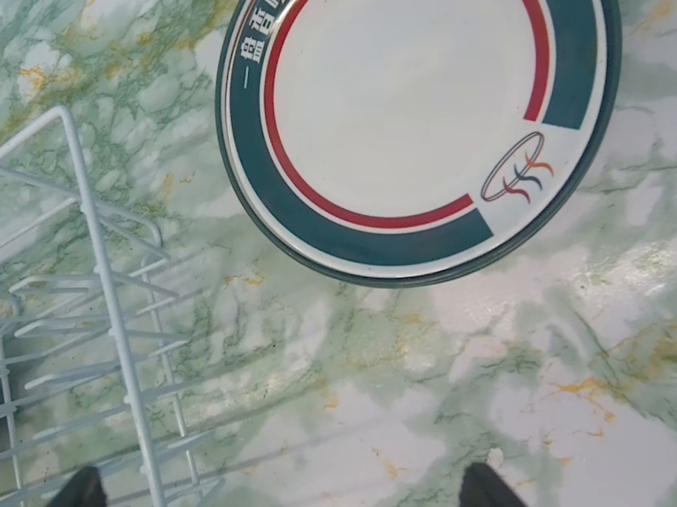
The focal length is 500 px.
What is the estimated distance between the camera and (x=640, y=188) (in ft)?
0.776

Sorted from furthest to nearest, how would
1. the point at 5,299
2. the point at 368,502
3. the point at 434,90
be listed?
1. the point at 5,299
2. the point at 368,502
3. the point at 434,90

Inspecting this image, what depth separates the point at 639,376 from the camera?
0.236 meters

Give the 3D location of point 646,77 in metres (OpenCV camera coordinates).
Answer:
(0.136, -0.076, 0.236)

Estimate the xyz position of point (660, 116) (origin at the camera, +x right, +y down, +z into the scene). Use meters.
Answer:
(0.140, -0.058, 0.234)

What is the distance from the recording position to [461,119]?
0.242 meters

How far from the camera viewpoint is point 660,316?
0.233 m

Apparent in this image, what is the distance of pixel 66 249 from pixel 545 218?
326 millimetres

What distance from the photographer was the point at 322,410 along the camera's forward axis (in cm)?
28.5

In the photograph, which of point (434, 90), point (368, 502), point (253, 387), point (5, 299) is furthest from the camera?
point (5, 299)

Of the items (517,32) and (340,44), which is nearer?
(517,32)

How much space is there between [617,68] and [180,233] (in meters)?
0.251

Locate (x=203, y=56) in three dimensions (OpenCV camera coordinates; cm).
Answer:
(-9.2, -12.6, 32.0)

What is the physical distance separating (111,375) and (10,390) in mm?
107

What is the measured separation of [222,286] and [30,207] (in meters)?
0.197

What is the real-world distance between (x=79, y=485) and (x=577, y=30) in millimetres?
230

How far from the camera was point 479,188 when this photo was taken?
0.230 meters

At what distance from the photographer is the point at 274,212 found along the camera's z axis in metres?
0.257

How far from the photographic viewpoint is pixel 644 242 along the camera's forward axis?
0.236 metres

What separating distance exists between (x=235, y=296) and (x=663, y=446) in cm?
21.7

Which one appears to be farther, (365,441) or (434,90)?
(365,441)

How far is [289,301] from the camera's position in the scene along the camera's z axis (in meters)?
0.293

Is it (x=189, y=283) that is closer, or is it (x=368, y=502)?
(x=368, y=502)
